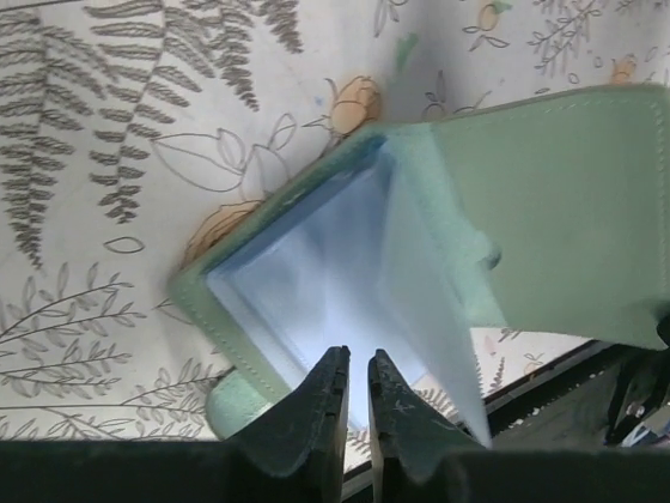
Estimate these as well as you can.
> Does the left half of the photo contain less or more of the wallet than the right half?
less
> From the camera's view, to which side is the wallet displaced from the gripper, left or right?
right
